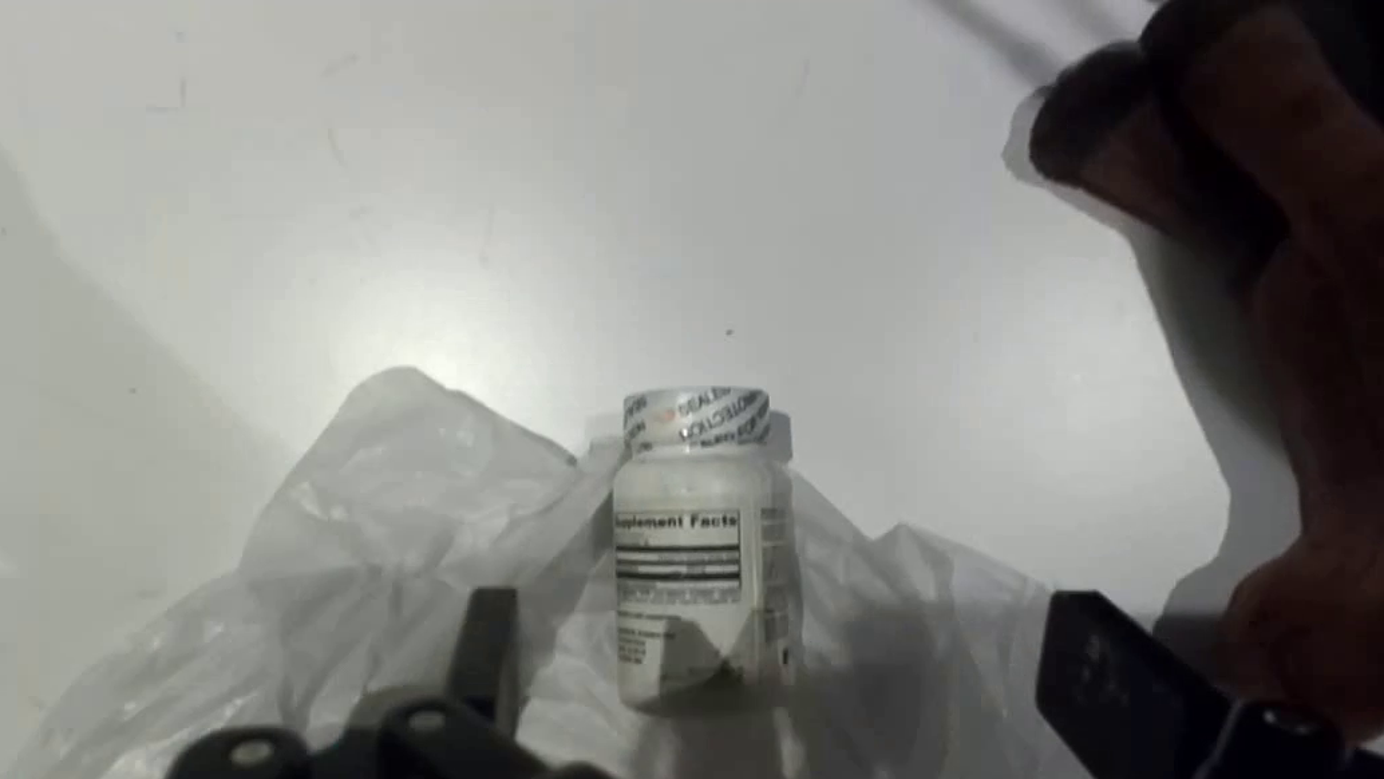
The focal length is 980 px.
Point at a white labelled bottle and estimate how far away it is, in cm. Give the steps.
Pixel: (696, 562)
Edges: (698, 387), (710, 682)
Size in pixels = sqrt((710 - 698)^2 + (682 - 387)^2) = 295 px
Physical size: about 7.5 cm
Distance from the camera = focal length * physical size / size in pixels = 980 * 7.5 / 295 = 24.9 cm
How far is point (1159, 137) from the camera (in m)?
0.259
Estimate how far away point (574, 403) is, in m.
0.297
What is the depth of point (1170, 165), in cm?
26.2
